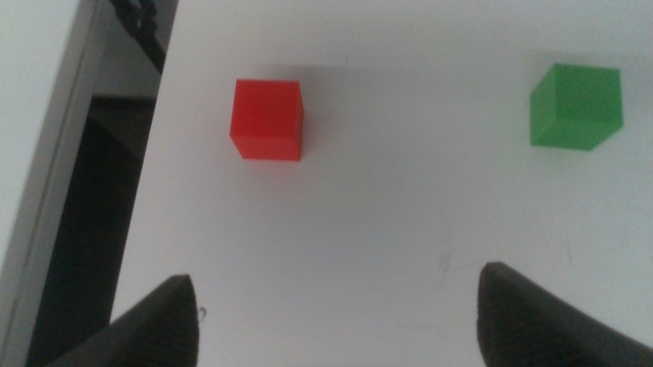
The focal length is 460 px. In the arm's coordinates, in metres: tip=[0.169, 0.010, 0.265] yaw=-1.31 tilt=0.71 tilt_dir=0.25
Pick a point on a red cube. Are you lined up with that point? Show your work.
Red cube: pixel (267, 118)
Where the gripper would land, going straight down: (334, 333)
Error right in the picture ≈ -0.046 m
Error up in the picture ≈ 0.154 m
Picture right, in the arm's axes = (cos(yaw), sin(yaw)) = (cos(-1.31), sin(-1.31)) = (0.258, -0.966)
Picture up, in the arm's axes = (-sin(yaw), cos(yaw)) = (0.966, 0.258)
Move = error right × picture right + error up × picture up = -0.046 × (0.258, -0.966) + 0.154 × (0.966, 0.258) = (0.137, 0.084) m
Target = tip + move = (0.169, 0.010) + (0.137, 0.084) = (0.306, 0.094) m
Distance to move = √(0.137² + 0.084²) = 0.161 m
Lined up (within 0.02 m)? 0.161 ≥ 0.02, so no
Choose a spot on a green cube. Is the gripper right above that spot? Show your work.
Green cube: pixel (576, 105)
Where the gripper would land, going straight down: (334, 333)
Error right in the picture ≈ 0.184 m
Error up in the picture ≈ 0.156 m
Picture right, in the arm's axes = (cos(yaw), sin(yaw)) = (cos(-1.31), sin(-1.31)) = (0.258, -0.966)
Picture up, in the arm's axes = (-sin(yaw), cos(yaw)) = (0.966, 0.258)
Move = error right × picture right + error up × picture up = 0.184 × (0.258, -0.966) + 0.156 × (0.966, 0.258) = (0.198, -0.137) m
Target = tip + move = (0.169, 0.010) + (0.198, -0.137) = (0.367, -0.127) m
Distance to move = √(0.198² + (-0.137)²) = 0.241 m
Lined up (within 0.02 m)? 0.241 ≥ 0.02, so no
